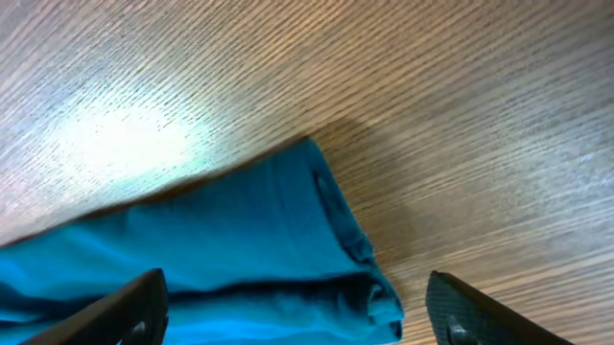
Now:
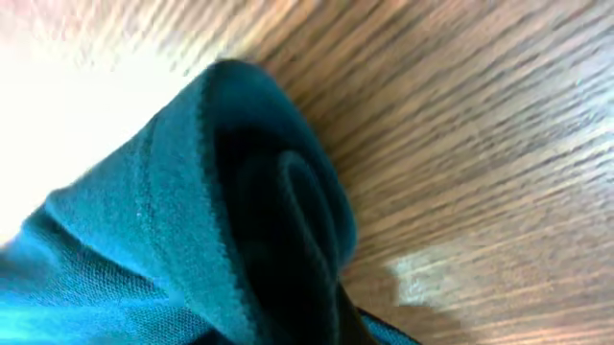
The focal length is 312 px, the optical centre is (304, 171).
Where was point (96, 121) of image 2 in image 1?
[211, 144]
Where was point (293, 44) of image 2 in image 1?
[328, 128]
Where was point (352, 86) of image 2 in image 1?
[350, 148]
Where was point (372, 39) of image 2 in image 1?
[361, 132]
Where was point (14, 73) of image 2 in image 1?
[168, 113]
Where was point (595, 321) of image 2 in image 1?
[438, 257]
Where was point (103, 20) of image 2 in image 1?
[236, 101]
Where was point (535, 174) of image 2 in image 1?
[417, 191]
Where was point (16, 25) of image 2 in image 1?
[183, 93]
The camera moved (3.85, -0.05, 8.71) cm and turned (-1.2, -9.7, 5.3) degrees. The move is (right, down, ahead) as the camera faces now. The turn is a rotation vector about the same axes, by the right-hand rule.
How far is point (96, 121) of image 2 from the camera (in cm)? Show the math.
In image 1: (211, 144)
Lens distortion: small
Without the rotation = (211, 144) rotated by (1.2, 9.7, -5.3) degrees = (264, 144)
Shift in x = 264 - 96 = 168 px
Pixels from centre = 264 - 304 = -40 px
Depth = (focal length × move right - pixels from centre × move ahead) / shift = (312 × 3.85 - (-40) × 8.71) / 168 = (1201.2 - (-348.4)) / 168 = 1549.6 / 168 = 9.2 cm
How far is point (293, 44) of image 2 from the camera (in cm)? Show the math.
In image 1: (328, 128)
Lens distortion: small
Without the rotation = (328, 128) rotated by (1.2, 9.7, -5.3) degrees = (378, 115)
Shift in x = 378 - 293 = 85 px
Pixels from centre = 378 - 304 = 74 px
Depth = (focal length × move right - pixels from centre × move ahead) / shift = (312 × 3.85 - 74 × 8.71) / 85 = (1201.2 - 644.54) / 85 = 556.66 / 85 = 6.5 cm
